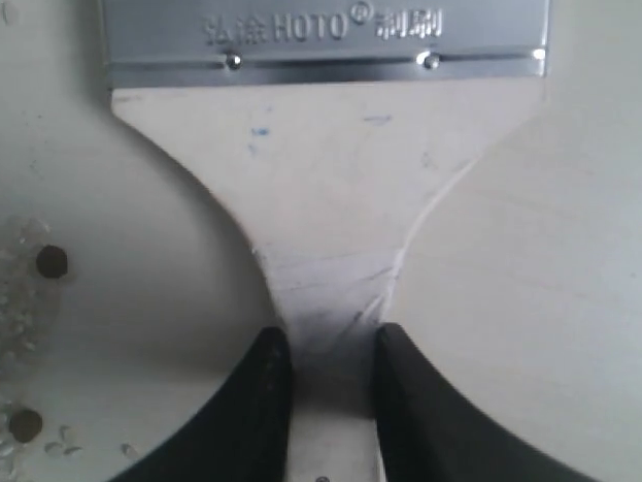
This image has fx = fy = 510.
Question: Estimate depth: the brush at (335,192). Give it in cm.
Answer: 10.8 centimetres

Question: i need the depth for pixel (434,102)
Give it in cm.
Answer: 10.4 centimetres

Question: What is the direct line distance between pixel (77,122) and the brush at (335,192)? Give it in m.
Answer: 0.064 metres

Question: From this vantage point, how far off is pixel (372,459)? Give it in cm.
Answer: 12.4 centimetres

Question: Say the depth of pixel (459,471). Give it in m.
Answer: 0.065 metres

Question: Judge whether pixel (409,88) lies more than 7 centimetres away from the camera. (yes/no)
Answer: yes

